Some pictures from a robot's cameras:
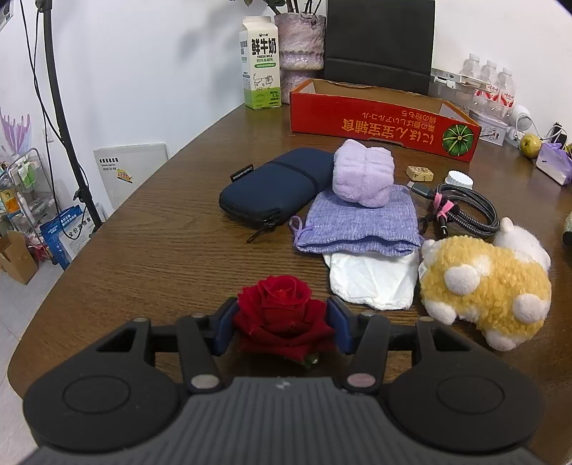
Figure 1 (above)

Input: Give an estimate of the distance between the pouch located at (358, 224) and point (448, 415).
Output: Roughly 6.5 inches in a straight line.
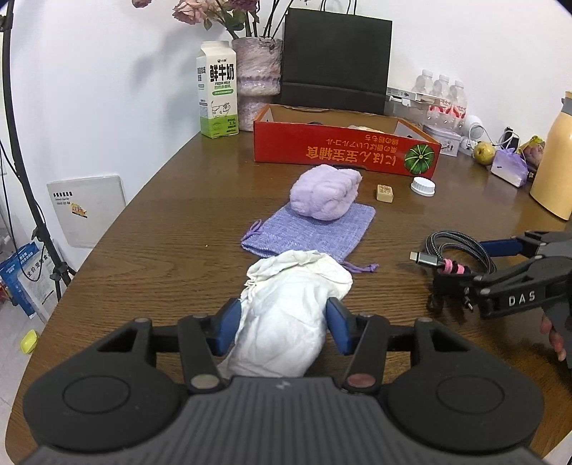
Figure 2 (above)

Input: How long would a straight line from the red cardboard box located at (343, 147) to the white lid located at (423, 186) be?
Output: I'd say 5.5 inches.
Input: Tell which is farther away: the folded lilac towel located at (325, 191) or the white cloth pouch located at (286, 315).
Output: It's the folded lilac towel.
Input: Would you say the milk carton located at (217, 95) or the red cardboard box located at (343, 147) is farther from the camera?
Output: The milk carton lies farther out.
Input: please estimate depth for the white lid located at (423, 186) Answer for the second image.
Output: It's about 14.3 inches away.
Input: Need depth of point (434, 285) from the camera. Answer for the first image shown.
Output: I'd say 5.7 inches.
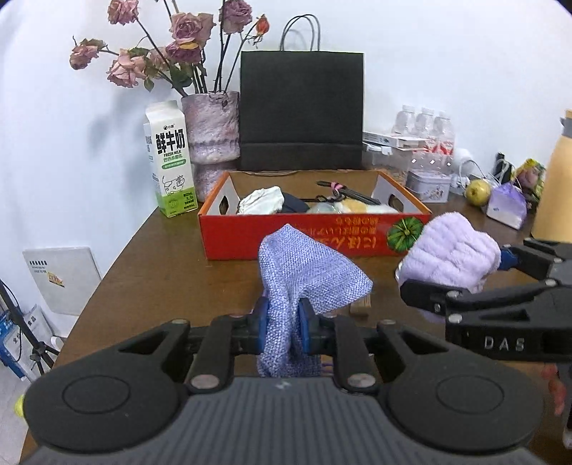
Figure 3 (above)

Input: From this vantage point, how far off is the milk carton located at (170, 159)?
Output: Estimated at 18.3 inches.
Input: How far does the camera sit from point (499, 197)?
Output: Close to 18.2 inches.
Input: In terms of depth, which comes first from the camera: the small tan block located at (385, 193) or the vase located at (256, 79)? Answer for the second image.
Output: the small tan block
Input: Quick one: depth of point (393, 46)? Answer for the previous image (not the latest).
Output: The depth is 22.0 inches.
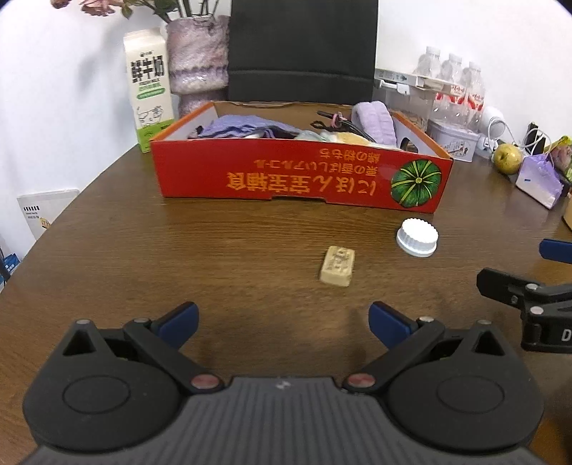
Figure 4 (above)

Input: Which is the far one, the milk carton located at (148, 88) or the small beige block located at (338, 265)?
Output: My answer is the milk carton.
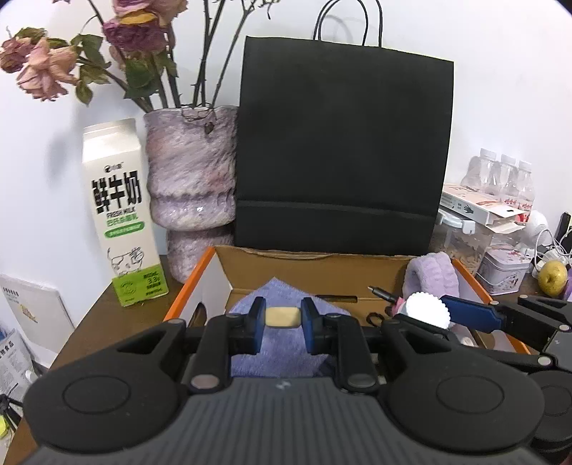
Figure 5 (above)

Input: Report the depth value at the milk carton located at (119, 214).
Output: 10.4 inches from the camera.
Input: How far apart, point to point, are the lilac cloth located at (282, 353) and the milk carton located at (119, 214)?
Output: roughly 9.1 inches
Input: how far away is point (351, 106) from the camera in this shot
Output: 10.3 inches.
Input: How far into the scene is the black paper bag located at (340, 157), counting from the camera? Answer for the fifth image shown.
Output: Roughly 11.3 inches from the viewpoint.
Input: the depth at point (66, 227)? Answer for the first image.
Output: Around 38.9 inches.
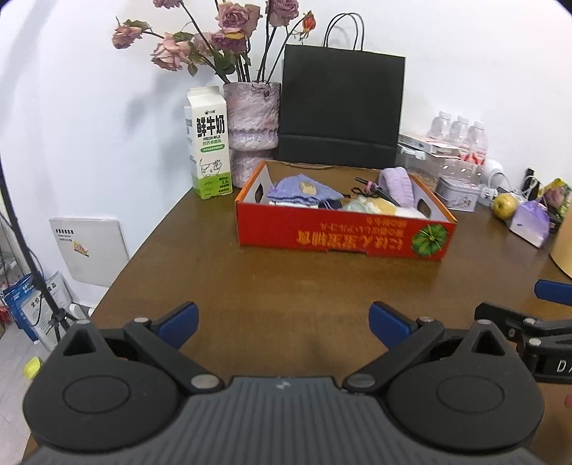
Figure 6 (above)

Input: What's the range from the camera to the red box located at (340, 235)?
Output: 14.4 inches or so.
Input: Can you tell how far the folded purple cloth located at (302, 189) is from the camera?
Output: Around 16.4 inches.
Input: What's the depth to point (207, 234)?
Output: The depth is 16.6 inches.
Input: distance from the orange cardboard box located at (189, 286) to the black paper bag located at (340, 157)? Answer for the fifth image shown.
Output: approx 8.3 inches
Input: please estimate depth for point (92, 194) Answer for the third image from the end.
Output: Maybe 12.1 inches.
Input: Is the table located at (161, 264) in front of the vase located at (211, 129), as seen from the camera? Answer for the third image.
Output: Yes.
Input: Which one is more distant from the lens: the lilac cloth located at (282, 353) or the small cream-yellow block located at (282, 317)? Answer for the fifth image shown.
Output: The more distant is the lilac cloth.
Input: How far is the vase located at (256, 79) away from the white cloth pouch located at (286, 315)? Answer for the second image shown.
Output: It comes to 22.2 inches.
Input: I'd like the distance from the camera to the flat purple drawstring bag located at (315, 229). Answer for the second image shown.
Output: The flat purple drawstring bag located at (315, 229) sits about 10.4 inches away.
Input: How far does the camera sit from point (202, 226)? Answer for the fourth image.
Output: It's 9.7 inches away.
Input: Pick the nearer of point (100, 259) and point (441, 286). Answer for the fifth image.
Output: Point (441, 286) sits closer.
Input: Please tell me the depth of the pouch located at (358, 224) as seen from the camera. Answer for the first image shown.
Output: The depth is 7.8 inches.
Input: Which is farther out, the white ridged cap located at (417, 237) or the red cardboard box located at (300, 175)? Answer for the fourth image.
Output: I think the red cardboard box.
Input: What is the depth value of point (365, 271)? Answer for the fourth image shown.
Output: Close to 8.1 inches.
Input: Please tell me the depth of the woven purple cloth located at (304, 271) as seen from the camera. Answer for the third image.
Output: Roughly 6.6 inches from the viewpoint.
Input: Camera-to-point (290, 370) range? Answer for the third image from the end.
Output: I'd estimate 5.6 inches.
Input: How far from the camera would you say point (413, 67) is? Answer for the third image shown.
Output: I'd say 20.9 inches.
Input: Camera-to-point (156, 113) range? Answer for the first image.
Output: Estimated at 30.7 inches.
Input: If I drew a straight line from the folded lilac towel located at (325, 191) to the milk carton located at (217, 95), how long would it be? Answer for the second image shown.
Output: Close to 16.3 inches.
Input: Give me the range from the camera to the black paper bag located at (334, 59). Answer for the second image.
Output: Approximately 20.1 inches.
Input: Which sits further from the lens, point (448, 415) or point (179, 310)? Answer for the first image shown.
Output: Point (179, 310), I'd say.
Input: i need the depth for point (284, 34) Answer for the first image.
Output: The camera is 18.7 inches from point (284, 34).
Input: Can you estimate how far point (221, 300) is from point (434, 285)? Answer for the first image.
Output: ~5.4 inches
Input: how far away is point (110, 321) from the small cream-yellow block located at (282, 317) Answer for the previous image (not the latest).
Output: I get 10.4 inches.
